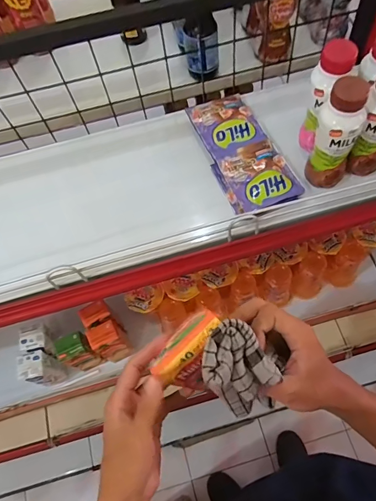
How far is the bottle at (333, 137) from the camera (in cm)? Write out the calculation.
Edges: (354, 75), (320, 187)
Real size ≈ 14.3 cm
Size in the image = √((354 − 320)² + (187 − 75)²) = 117 px
Focal length ≈ 370 px
Distance from the camera = focal length × real size ÷ size in the image = 370 × 14.3 ÷ 117 = 45.2 cm
